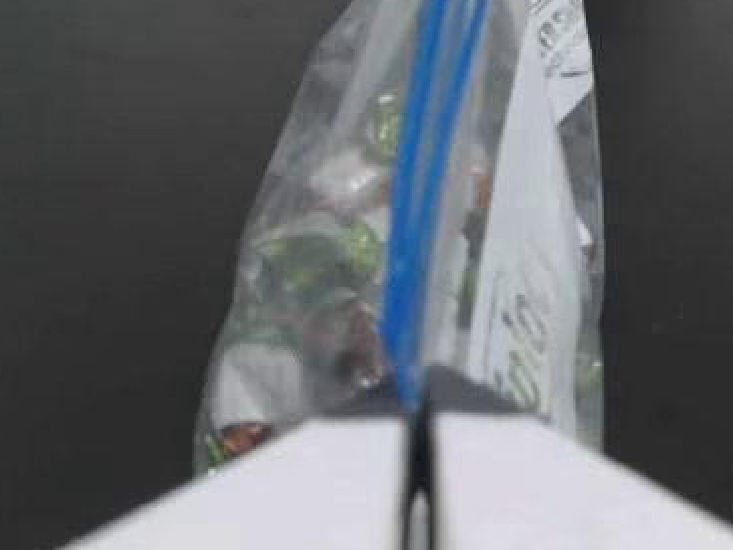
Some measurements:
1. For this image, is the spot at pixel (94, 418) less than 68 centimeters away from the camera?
Yes
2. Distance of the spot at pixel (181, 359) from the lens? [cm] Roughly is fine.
~30 centimeters
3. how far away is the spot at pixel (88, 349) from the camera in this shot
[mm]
~296 millimeters
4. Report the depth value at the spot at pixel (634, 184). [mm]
~349 millimeters
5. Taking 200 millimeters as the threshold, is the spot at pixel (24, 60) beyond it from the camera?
Yes
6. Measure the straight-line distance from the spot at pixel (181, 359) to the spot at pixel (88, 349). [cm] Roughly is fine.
~2 centimeters
